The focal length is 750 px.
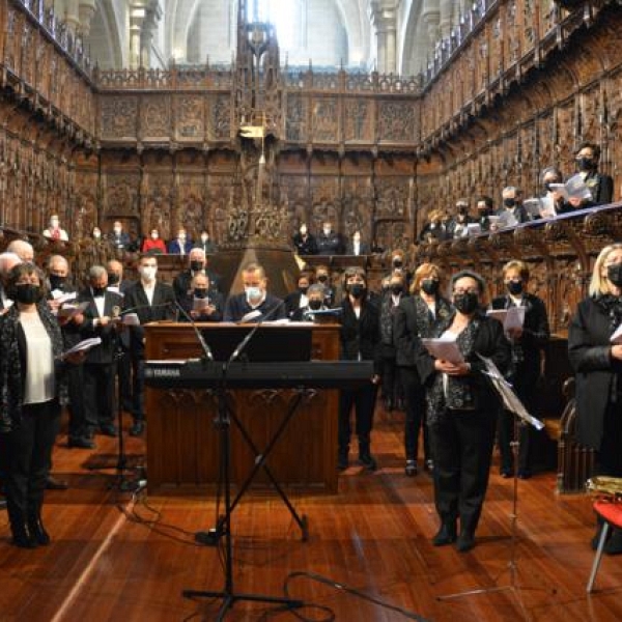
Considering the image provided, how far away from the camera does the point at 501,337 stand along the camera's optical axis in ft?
13.9

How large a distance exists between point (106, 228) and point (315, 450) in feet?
49.0

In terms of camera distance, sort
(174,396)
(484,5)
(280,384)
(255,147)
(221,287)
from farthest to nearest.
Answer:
(255,147)
(484,5)
(221,287)
(174,396)
(280,384)

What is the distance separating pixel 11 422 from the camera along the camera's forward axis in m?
3.98

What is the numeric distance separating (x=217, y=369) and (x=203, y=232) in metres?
13.7

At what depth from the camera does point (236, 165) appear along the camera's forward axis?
19078mm

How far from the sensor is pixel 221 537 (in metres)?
4.31

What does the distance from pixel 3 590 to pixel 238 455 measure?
1906 mm

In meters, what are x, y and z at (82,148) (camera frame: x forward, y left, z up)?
(17.97, 5.47, 3.88)

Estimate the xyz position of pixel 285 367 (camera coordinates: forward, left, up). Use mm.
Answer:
(3926, 133, -295)

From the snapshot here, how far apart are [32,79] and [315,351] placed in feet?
36.8

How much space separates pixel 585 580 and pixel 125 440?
15.0 feet

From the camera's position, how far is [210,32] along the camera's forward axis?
110 ft

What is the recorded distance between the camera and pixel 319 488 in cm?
526

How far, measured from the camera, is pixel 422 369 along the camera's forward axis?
4.41m

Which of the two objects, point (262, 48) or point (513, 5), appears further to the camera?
point (262, 48)

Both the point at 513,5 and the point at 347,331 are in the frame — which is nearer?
the point at 347,331

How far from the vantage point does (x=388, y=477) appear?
579 centimetres

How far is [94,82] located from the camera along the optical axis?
18297mm

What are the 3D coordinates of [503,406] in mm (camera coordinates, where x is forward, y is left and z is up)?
(5812, -1488, -742)

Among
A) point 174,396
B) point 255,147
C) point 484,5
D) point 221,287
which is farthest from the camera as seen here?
point 255,147

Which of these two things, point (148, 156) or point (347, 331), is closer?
point (347, 331)

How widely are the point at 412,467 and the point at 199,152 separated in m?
14.6
